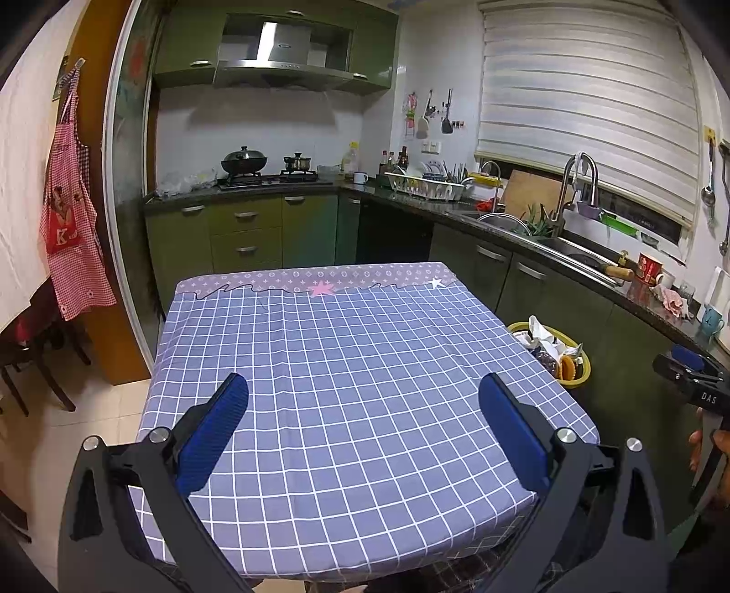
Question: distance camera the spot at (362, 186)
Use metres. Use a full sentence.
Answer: Looking through the camera, the spot at (362, 186) is about 1.789 metres away.

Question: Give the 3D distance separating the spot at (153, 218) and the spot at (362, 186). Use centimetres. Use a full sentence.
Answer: The actual distance between the spot at (153, 218) and the spot at (362, 186) is close to 134.2 centimetres.

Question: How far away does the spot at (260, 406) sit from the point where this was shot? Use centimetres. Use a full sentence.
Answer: In camera coordinates, the spot at (260, 406) has a depth of 29.6 centimetres.

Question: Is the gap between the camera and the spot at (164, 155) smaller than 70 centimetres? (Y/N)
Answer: N.

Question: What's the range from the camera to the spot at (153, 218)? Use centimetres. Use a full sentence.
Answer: Seen from the camera, the spot at (153, 218) lies at a depth of 120.8 centimetres.

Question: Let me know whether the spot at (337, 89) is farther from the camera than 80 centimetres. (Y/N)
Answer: Y.

